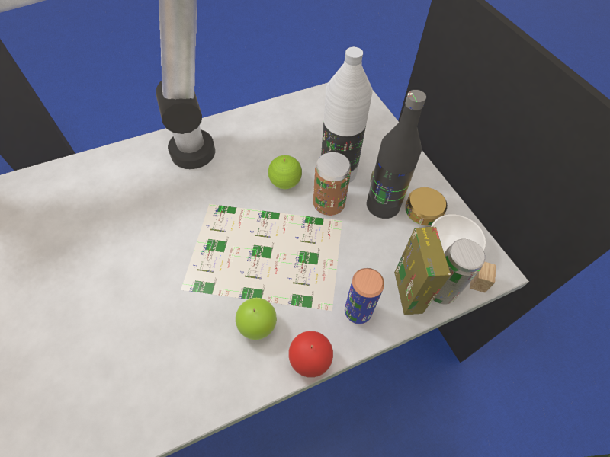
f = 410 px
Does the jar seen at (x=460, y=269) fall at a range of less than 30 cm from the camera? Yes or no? No.
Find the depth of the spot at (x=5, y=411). 67.2 cm.
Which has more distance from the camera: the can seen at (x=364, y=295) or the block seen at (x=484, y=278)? The block.
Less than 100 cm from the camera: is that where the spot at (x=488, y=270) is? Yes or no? Yes.
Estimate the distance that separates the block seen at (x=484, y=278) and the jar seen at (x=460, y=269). 12.8 cm.
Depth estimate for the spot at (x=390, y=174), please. 77.3 cm.
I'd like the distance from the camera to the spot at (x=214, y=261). 82.9 cm.
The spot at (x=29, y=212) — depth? 88.6 cm.
